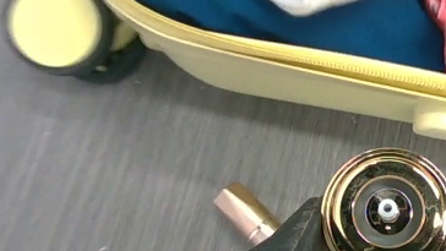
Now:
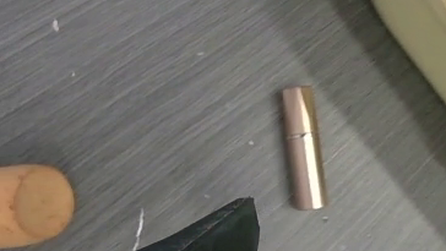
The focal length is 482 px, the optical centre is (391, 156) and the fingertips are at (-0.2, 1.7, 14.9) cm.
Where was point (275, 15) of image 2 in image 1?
[143, 160]
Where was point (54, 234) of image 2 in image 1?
out of view
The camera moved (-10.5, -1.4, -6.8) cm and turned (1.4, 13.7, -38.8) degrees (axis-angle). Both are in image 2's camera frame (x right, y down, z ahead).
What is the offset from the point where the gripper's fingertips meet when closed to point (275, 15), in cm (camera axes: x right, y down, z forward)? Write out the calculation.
Match in image 1: (143, 160)
Lens distortion: small
Without the rotation = (143, 160) rotated by (-1.4, -13.7, 38.8) degrees = (45, -50)
Parallax in x = 45 - 275 = -230 px
Pixels from centre = 45 - 391 = -346 px
Depth = (focal length * move right - pixels from centre * move ahead) / parallax = (482 * (-10.5) - (-346) * (-6.8)) / (-230) = (-5061 - 2352.8) / (-230) = -7413.8 / (-230) = 32.2 cm
Right of the camera = (x - centre x) * depth / focal length = (275 - 391) * 32.2 / 482 = -7.7 cm
Down from the camera = (y - centre y) * depth / focal length = (15 - 156) * 32.2 / 482 = -9.4 cm
Offset = (right, down, depth) - fingertips = (-7.7, -9.4, 32.2) - (-0.2, 1.7, 14.9) = (-7.5, -11.1, 17.3) cm
Would the fingertips close on that exact spot? no
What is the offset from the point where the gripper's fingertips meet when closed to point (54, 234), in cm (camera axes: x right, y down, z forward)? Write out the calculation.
Match in image 1: out of view, so can't triangulate
Depth: about 24.0 cm
Right of the camera: about -17.0 cm
Down from the camera: about 3.9 cm
Offset = (right, down, depth) - fingertips = (-17.0, 3.9, 24.0) - (-0.2, 1.7, 14.9) = (-16.8, 2.2, 9.1) cm
Would the fingertips close on that exact spot? no
